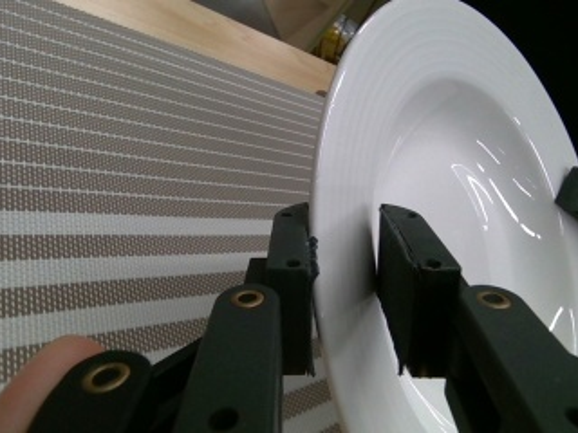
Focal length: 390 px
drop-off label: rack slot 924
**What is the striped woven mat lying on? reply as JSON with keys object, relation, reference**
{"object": "striped woven mat", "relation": "on", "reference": "light wooden surface"}

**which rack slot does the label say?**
slot 924

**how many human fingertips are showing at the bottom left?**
There is one fingertip showing.

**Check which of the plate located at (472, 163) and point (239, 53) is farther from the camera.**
point (239, 53)

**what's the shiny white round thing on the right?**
a plate or shallow bowl

